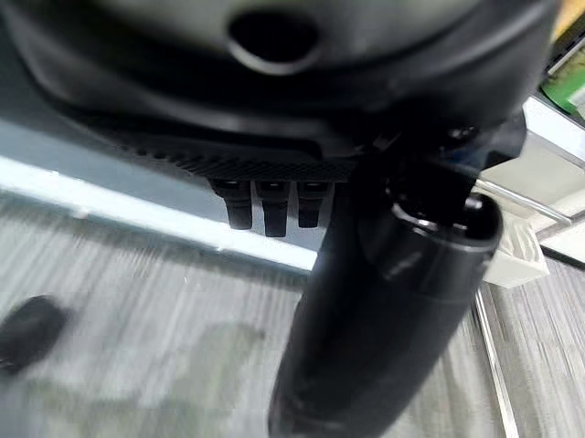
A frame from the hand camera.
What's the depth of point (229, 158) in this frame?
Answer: 0.063 m.
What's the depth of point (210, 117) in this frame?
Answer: 0.052 m.
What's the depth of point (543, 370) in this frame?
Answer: 0.808 m.
